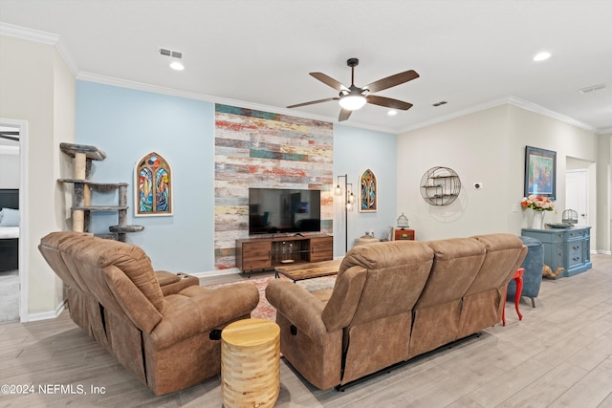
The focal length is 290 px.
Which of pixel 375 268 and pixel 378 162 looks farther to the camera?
pixel 378 162

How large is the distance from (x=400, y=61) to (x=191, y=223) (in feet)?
12.3

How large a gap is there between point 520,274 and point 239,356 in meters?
3.15

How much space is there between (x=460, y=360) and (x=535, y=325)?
128 centimetres

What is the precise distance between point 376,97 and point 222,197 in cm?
286

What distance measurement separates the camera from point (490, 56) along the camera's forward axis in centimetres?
338

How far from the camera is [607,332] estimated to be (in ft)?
9.17

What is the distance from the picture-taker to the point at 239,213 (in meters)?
4.92

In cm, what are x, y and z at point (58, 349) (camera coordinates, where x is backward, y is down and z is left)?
(-242, 123, 209)

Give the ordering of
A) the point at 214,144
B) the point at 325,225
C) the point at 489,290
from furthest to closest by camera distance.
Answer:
the point at 325,225 > the point at 214,144 > the point at 489,290

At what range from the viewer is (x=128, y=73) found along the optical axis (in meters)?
3.82

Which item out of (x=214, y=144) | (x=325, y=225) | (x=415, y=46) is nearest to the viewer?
(x=415, y=46)

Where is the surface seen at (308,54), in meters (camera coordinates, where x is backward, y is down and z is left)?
(-3.35, -1.75, -0.03)

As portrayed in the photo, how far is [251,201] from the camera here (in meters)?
4.84

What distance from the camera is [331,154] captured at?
585cm

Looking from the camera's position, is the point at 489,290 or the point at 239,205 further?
the point at 239,205

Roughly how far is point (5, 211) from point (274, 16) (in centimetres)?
681

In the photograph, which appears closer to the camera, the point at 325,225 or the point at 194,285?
the point at 194,285

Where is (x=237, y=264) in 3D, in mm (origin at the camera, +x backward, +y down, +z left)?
(-4797, 1010, 1146)

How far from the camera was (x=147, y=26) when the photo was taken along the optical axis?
2834 millimetres

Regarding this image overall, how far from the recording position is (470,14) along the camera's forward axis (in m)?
2.63

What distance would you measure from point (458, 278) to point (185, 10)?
3217 mm

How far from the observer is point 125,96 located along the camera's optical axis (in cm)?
409
